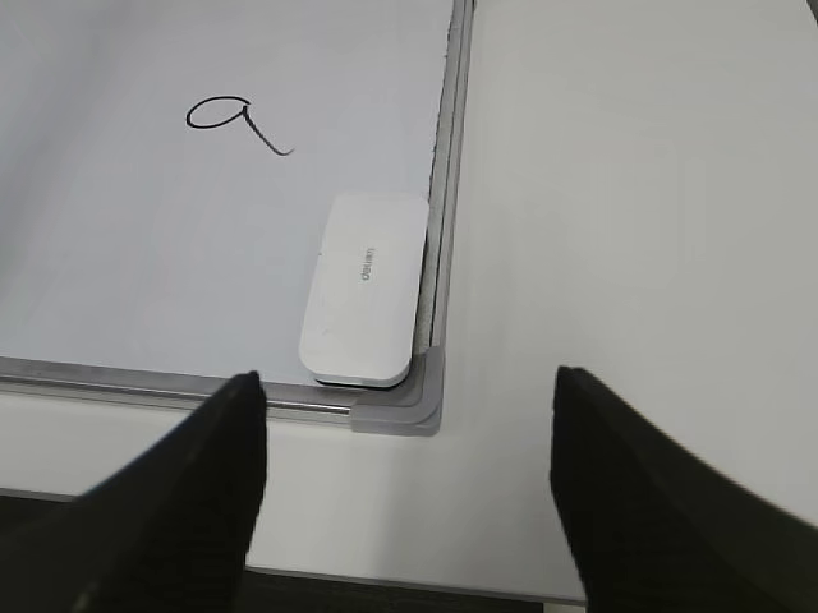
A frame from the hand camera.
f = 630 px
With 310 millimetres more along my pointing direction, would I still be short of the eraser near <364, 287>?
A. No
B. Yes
A
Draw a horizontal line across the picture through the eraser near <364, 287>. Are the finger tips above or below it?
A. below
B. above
A
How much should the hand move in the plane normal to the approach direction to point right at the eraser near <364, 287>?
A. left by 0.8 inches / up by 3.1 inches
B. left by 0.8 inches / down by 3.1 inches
B
